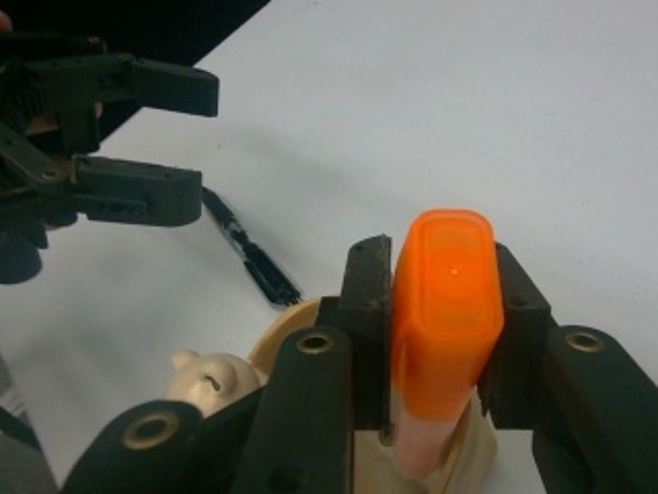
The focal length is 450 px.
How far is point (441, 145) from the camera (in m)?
0.28
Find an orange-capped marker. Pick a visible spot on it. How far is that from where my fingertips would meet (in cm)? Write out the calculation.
Where the fingertips would meet: at (421, 272), depth: about 11.2 cm
Orange-capped marker: at (449, 318), depth: about 7.2 cm
Ahead = object depth - fingertip depth = 7.2 - 11.2 = -4.0 cm
Right of the fingertips: about 0.1 cm
Down from the fingertips: about 0.5 cm
Total distance = sqrt(ahead^2 + right^2 + down^2) = sqrt((-4.0)^2 + 0.1^2 + 0.5^2) = 4.0 cm
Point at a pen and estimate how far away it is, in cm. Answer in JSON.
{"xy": [276, 285], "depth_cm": 25.3}
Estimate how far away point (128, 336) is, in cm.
27.6
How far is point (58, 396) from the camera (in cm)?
26.7
